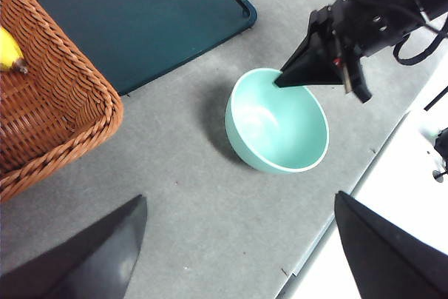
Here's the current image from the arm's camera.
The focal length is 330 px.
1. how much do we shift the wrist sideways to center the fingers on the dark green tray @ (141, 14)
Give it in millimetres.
I'd say 128 mm left.
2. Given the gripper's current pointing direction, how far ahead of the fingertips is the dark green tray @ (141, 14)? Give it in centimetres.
About 34.1 cm, forward only.
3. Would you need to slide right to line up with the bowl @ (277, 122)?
yes
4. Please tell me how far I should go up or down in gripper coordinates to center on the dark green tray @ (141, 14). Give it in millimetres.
You'd move 49 mm up.
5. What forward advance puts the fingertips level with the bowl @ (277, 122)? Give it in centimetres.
The bowl @ (277, 122) is 28.3 cm ahead.
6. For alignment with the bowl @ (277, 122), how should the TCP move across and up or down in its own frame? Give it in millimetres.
The gripper should go 43 mm right and 75 mm down.
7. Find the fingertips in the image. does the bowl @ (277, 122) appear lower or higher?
The bowl @ (277, 122) is higher in the image.
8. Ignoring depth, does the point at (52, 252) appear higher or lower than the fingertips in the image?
The point at (52, 252) is lower in the image.
